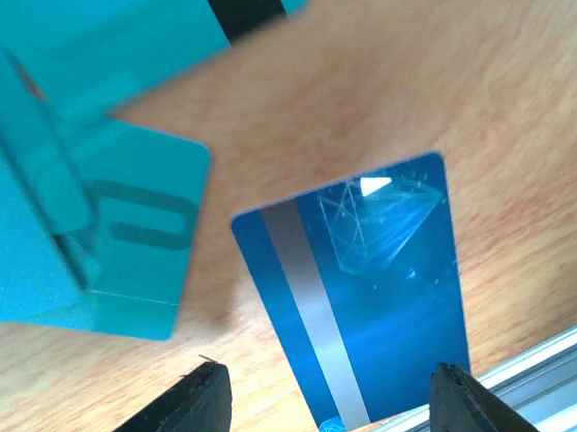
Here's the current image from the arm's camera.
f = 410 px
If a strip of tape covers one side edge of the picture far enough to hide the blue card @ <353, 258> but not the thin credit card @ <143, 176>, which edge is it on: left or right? Right
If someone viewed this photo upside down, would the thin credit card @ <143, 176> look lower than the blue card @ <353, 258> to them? Yes
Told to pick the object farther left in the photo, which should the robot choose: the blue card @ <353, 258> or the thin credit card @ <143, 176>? The thin credit card
